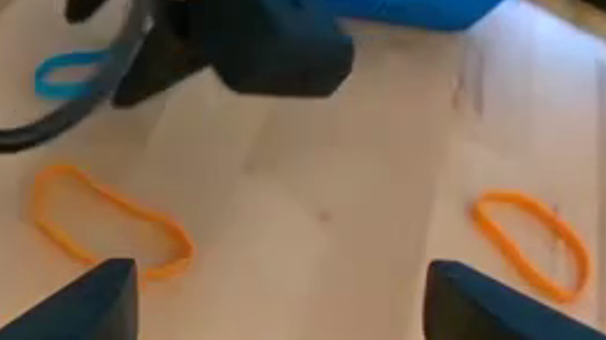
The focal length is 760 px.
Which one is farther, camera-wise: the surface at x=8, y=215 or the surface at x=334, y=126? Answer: the surface at x=334, y=126
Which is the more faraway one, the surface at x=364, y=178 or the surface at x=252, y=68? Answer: the surface at x=364, y=178
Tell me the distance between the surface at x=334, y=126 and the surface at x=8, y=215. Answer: 0.176m
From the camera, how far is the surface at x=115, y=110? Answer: 0.347m
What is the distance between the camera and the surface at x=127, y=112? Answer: 0.349m
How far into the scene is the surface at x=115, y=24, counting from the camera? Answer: 0.383m
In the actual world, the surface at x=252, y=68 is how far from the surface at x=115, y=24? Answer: 0.155m
